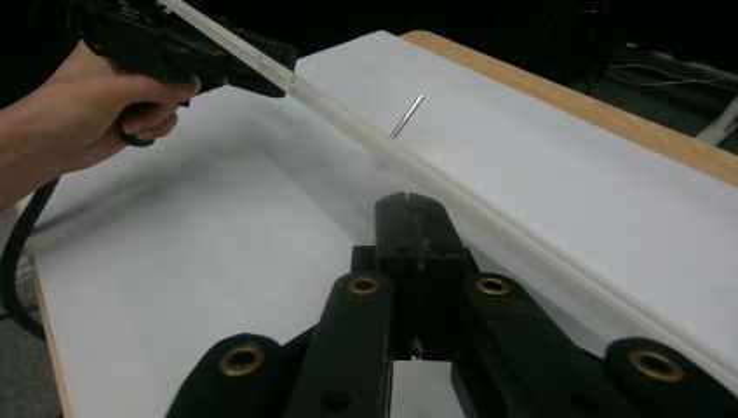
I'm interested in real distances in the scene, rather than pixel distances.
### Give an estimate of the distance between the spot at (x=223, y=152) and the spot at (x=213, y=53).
About 15.9 centimetres.

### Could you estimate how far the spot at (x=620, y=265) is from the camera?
28.0 centimetres from the camera.

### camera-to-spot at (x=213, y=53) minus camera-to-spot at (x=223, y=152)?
Just about -14.5 centimetres.

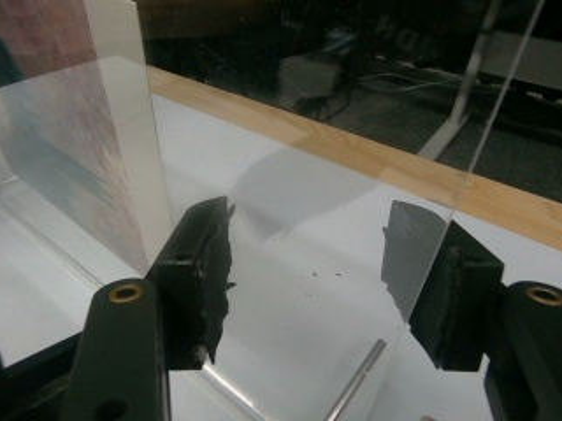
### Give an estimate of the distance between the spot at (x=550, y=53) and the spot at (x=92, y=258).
About 164.0 centimetres.

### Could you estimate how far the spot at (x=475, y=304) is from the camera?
7.4 centimetres from the camera.

